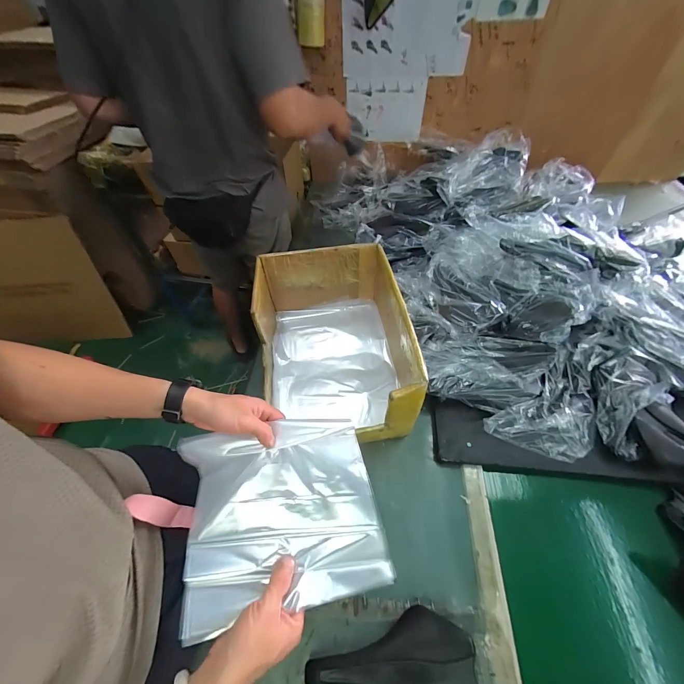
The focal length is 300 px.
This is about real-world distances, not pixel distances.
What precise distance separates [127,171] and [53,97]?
1.232ft

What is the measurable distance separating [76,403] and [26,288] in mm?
1767

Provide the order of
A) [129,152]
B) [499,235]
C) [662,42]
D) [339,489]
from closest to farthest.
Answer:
[339,489]
[499,235]
[662,42]
[129,152]

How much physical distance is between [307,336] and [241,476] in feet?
1.48

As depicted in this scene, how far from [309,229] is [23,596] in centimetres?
117.0

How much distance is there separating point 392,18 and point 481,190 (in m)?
0.60

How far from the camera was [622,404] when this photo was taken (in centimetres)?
60.3

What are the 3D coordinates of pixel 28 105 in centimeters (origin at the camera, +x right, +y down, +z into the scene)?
(-129.3, -97.8, 125.6)

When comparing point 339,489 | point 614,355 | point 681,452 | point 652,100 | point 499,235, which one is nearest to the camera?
point 339,489

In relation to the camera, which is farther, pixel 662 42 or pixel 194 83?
pixel 662 42

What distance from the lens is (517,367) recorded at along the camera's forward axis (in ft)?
2.14

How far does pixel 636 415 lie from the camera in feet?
1.88

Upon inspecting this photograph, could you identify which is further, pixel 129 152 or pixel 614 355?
pixel 129 152

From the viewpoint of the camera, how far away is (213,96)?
0.68m

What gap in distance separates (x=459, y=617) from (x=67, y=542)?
53.7 centimetres

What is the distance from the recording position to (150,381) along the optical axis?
15.59 inches

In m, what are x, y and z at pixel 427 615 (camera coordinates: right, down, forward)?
(0.129, 0.411, 0.458)

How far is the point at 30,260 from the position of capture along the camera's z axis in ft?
4.89

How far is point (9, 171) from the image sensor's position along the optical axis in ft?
4.03

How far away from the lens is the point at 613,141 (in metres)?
1.16

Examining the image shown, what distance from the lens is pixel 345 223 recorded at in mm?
1126

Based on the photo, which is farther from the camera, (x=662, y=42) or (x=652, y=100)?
(x=652, y=100)

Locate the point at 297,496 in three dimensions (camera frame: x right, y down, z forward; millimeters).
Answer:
(-61, 212, 418)
